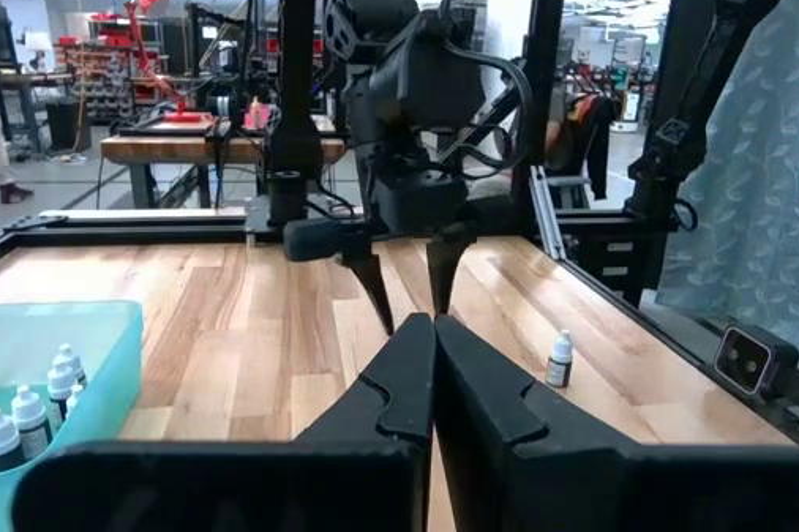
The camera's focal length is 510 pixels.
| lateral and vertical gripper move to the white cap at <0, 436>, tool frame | left: 25.3 cm, down: 15.8 cm |
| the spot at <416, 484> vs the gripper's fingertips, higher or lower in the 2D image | lower |
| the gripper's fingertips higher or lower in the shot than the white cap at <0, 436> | higher |
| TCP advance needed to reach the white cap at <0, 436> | 15.7 cm |
